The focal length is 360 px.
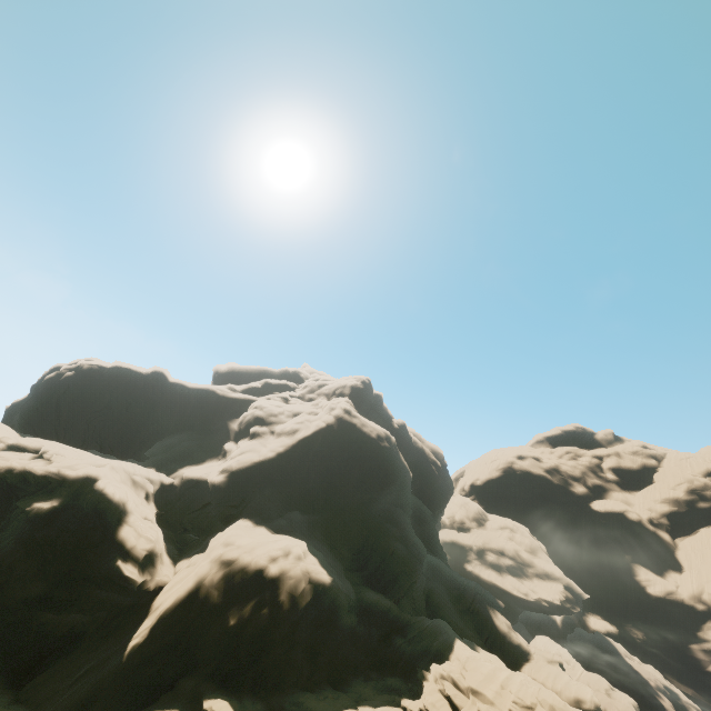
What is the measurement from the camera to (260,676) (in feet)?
65.4

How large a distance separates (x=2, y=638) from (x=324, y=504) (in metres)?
23.7

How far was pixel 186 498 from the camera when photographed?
31.5m

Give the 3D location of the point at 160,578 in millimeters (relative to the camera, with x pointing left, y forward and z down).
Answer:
(12811, 23359, 14636)

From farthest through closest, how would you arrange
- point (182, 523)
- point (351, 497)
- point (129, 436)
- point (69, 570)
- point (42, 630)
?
point (129, 436) → point (351, 497) → point (182, 523) → point (42, 630) → point (69, 570)

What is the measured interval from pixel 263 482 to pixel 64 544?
15.7 m

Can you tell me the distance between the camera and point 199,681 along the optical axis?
18875 mm

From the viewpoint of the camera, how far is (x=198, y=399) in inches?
1838

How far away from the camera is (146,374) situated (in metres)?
46.5

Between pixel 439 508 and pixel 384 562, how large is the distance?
1117 inches

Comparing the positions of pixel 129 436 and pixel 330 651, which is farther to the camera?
pixel 129 436

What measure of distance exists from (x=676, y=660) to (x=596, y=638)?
94.8 ft

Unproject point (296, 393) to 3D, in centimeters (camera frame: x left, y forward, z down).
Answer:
(936, 5597, 603)

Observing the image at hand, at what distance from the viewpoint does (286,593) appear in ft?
73.6

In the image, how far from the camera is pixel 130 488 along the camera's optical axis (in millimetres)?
26547

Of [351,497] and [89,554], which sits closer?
[89,554]

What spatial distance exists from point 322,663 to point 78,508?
18.5 meters

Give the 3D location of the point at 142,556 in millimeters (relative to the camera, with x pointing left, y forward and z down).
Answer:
(13203, 22062, 12445)

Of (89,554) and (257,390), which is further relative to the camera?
(257,390)

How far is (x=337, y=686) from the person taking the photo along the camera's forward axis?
22.9 meters

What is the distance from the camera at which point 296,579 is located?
76.8ft

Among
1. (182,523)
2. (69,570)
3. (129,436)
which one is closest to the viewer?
(69,570)

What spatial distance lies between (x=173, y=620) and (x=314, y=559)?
9.51 metres
